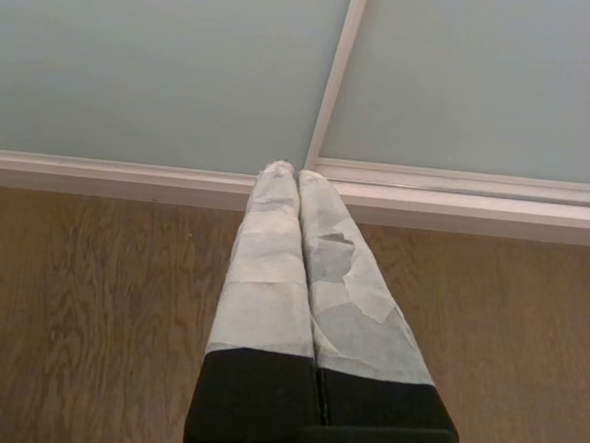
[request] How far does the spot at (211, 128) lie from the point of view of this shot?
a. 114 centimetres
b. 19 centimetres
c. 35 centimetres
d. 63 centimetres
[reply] d
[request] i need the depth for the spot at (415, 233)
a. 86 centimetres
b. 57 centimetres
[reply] a
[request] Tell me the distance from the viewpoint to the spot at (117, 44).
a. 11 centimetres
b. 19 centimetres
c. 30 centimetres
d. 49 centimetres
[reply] d
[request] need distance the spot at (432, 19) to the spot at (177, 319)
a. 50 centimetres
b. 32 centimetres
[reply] a
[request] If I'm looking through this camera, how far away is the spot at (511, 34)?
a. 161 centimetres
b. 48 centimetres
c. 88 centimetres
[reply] b
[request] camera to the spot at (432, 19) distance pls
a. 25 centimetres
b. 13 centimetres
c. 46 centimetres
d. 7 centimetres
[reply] c
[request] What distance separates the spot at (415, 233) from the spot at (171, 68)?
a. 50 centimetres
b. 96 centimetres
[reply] a
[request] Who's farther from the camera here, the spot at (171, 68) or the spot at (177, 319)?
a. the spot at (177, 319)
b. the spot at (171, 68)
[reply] a
